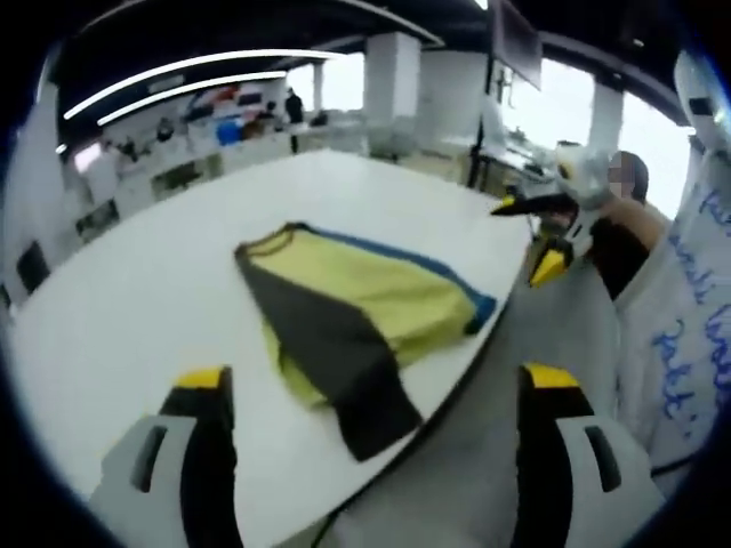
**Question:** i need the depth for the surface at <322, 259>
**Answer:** The camera is 43.6 cm from the surface at <322, 259>.

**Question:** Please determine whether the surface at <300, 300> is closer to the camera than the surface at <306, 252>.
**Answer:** Yes

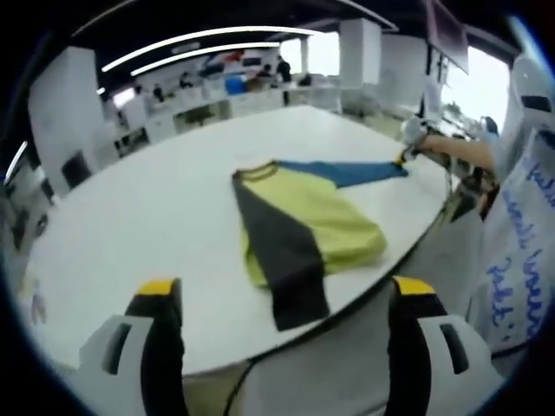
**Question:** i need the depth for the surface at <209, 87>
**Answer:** The camera is 195.9 cm from the surface at <209, 87>.

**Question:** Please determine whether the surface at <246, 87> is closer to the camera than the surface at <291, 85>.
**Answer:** Yes

